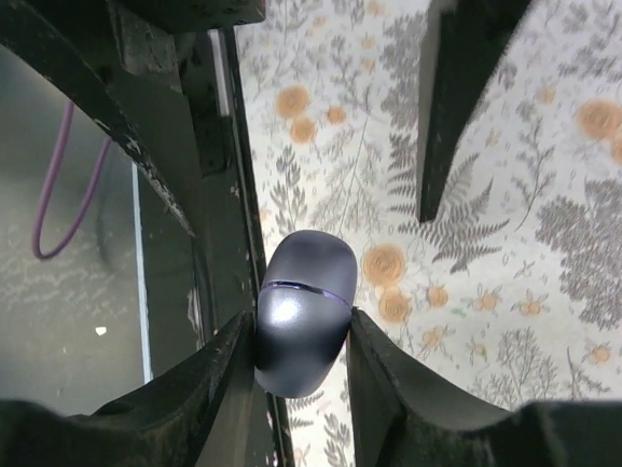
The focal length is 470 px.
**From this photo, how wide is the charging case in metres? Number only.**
0.026

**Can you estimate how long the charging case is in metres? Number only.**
0.050

